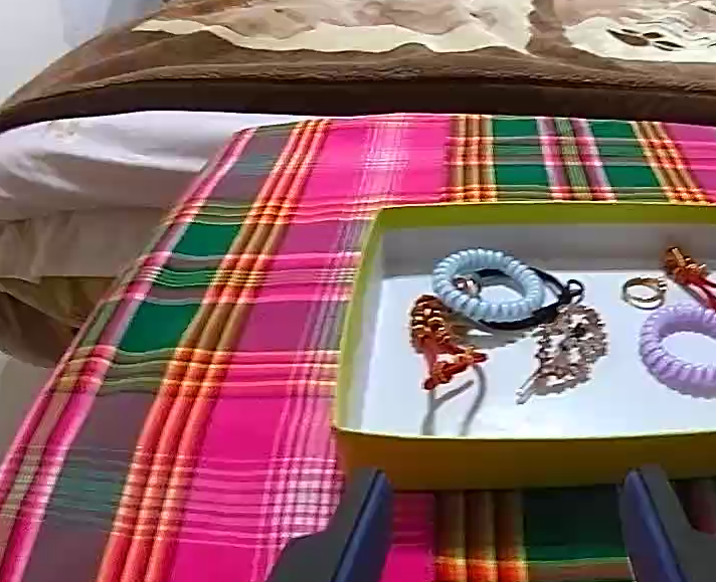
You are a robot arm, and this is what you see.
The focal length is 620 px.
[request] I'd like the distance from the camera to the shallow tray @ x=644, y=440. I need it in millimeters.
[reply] 185 millimetres
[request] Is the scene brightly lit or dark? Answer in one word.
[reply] Bright
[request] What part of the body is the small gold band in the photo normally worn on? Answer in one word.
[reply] Finger
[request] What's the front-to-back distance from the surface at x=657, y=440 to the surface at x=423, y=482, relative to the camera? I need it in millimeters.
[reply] 30 millimetres
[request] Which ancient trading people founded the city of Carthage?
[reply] The Phoenicians founded Carthage.
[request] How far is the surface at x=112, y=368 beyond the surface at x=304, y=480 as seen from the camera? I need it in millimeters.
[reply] 64 millimetres
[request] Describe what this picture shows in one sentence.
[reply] A gripper reaches toward a shallow yellow-green box holding coiled hair ties, a ring and other jewellery, set on a brightly coloured plaid cloth beside a brown blanket.
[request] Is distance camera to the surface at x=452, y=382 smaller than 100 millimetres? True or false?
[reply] False
